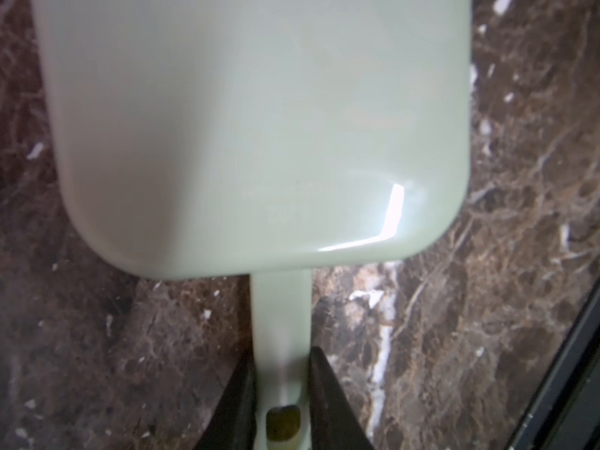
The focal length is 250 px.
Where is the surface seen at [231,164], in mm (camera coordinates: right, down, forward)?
(-18, -14, 63)

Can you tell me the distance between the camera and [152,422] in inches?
3.76

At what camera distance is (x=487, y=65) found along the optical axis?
0.092 m

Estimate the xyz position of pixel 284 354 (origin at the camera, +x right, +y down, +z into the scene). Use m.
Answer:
(-0.006, 0.040, 0.085)

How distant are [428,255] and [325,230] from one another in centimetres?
5.5

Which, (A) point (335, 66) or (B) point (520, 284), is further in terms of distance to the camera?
(B) point (520, 284)

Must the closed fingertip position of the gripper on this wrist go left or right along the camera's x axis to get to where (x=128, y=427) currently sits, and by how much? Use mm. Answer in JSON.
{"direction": "left", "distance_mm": 58}

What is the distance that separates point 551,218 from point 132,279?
161 mm

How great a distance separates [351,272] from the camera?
9.8cm

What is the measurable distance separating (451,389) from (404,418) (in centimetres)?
2.4

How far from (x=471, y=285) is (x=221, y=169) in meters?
0.107

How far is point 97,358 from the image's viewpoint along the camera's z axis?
0.087 metres

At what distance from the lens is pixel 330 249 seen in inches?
2.78

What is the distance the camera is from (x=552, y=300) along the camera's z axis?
117mm

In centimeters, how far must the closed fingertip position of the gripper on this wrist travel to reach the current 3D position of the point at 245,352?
1.4

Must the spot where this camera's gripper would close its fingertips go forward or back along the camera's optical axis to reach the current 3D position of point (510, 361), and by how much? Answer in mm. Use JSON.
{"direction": "forward", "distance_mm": 25}

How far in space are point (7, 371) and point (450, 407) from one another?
175mm

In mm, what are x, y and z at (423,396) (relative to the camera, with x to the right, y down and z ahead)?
(53, 69, 116)

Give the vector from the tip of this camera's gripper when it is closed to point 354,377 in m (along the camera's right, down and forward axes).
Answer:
(0.030, 0.010, 0.012)

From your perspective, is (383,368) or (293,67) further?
(383,368)

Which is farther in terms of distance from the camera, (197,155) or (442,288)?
(442,288)

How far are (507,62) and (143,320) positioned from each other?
15.5 centimetres

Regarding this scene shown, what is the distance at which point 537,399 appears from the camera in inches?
5.01

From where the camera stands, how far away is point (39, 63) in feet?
0.222

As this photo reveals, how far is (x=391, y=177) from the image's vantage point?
0.072 meters
